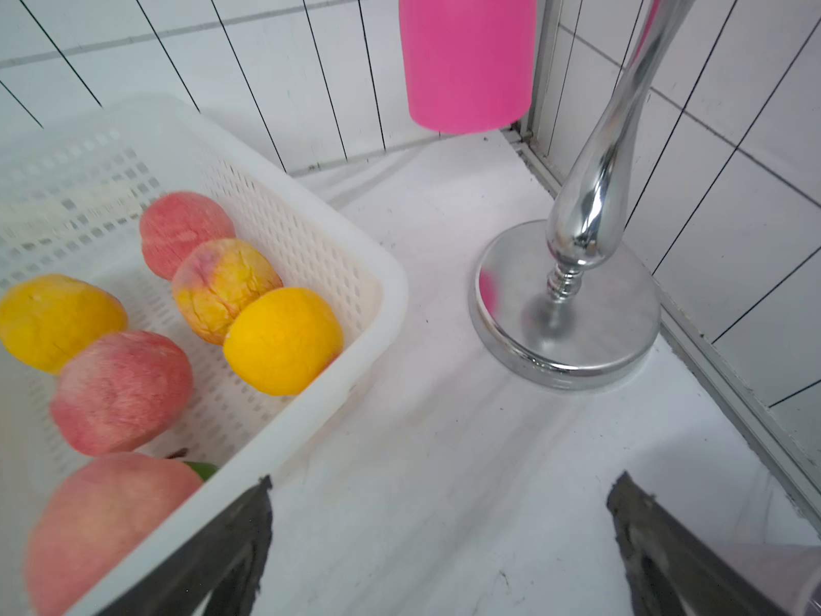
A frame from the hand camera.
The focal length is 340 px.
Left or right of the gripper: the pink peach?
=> Left, that's it.
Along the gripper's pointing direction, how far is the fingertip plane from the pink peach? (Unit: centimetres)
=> About 9.8 centimeters, forward only.
